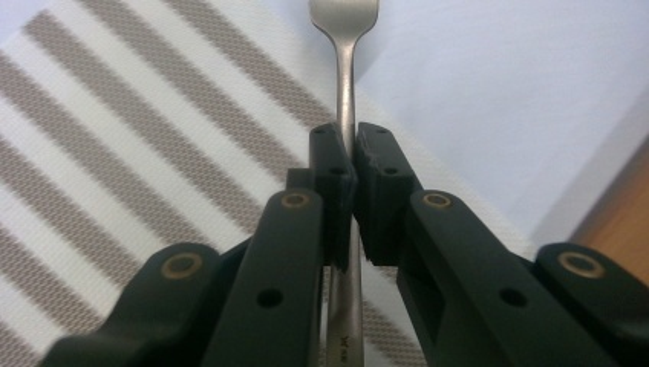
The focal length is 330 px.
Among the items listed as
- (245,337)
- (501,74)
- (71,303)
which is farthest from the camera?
(501,74)

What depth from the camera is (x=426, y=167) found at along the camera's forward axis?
0.441 feet

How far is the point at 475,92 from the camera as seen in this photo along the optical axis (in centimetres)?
13.9

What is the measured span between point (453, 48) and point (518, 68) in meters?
0.029

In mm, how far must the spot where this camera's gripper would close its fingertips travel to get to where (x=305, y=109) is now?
37

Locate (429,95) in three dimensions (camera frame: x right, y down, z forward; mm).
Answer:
(43, -37, 137)

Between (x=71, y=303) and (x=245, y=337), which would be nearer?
(x=245, y=337)

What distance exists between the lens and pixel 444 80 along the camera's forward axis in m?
0.138

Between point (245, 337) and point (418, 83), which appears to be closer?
point (245, 337)

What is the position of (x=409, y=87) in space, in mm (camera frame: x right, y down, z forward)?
(35, -40, 137)

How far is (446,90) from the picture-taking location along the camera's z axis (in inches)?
5.43

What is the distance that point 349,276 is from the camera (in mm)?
96

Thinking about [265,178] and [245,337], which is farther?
[265,178]

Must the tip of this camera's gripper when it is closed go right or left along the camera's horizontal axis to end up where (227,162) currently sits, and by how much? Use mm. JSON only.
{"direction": "left", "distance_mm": 42}

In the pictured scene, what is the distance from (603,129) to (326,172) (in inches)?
5.27

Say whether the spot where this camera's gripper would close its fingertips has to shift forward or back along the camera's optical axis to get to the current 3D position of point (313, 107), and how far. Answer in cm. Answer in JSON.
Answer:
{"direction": "forward", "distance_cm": 2.5}

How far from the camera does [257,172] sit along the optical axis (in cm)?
12.8

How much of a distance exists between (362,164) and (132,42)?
0.106 metres

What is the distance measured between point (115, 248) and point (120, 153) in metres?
0.036

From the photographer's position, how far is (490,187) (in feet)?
0.445

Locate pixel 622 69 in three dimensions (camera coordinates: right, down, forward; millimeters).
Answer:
(131, -50, 145)

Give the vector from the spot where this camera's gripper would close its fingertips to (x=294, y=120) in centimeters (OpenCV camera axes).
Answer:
(-1.7, -2.1, 2.4)

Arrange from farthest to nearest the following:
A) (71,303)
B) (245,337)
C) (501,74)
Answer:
(501,74) → (71,303) → (245,337)

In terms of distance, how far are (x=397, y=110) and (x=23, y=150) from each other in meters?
0.143

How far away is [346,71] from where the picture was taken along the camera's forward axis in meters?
0.109

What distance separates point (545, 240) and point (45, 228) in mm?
194

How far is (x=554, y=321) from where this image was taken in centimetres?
4.9
